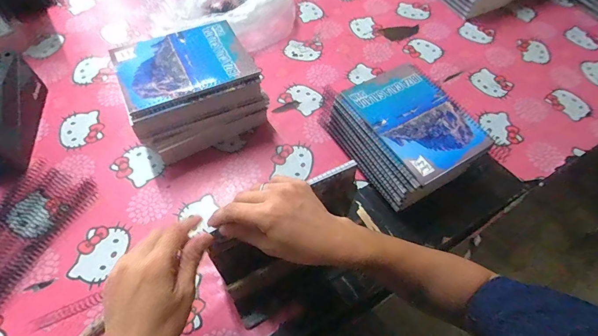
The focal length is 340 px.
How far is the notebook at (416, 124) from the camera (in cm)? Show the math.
Edge pixels: (365, 81), (457, 166)
Physical span ≈ 19.3 cm
Span in pixels = √((457 - 365)² + (166 - 81)²) = 125 px
Depth = focal length · physical span / span in pixels = 340 · 19.3 / 125 = 52.5 cm
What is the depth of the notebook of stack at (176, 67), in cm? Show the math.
Edge pixels: (121, 88), (246, 50)
Physical span ≈ 20.4 cm
Span in pixels = √((246 - 121)² + (88 - 50)²) = 131 px
Depth = focal length · physical span / span in pixels = 340 · 20.4 / 131 = 52.9 cm
